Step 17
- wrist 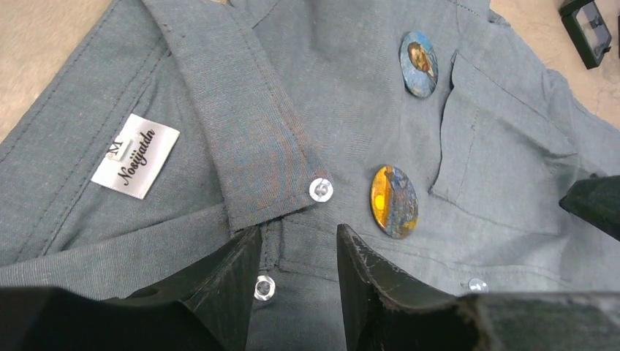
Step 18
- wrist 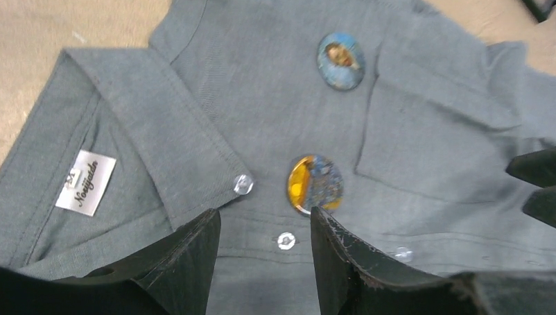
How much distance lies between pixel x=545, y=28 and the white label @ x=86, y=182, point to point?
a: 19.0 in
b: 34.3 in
a

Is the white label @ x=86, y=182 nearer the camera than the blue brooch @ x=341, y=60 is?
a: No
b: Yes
b

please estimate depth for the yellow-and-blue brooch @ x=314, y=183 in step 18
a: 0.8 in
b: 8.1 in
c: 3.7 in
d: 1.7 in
b

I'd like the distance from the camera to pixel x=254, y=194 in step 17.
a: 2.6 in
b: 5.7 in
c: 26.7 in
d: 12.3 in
b

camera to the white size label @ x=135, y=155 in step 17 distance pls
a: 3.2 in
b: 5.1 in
b

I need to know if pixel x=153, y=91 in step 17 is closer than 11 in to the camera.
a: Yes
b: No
a

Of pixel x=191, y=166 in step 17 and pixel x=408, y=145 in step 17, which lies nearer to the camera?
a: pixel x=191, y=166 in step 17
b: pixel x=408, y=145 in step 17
a

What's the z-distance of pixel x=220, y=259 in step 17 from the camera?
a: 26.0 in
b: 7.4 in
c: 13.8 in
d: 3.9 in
d

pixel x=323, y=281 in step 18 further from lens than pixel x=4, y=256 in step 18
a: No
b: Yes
a

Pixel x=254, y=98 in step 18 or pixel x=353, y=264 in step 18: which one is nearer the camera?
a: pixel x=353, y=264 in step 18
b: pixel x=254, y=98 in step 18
a

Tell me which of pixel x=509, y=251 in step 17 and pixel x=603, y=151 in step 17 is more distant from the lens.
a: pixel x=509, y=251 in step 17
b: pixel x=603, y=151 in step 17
b

